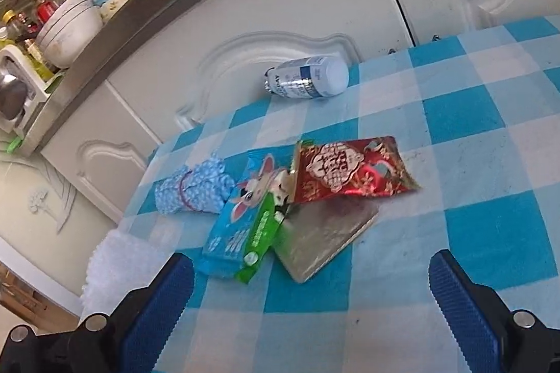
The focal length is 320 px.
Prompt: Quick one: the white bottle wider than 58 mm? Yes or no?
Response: No.

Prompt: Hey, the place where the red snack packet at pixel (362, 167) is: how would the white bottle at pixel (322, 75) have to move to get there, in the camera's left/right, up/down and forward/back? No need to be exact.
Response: Right 23 mm; down 87 mm; back 90 mm.

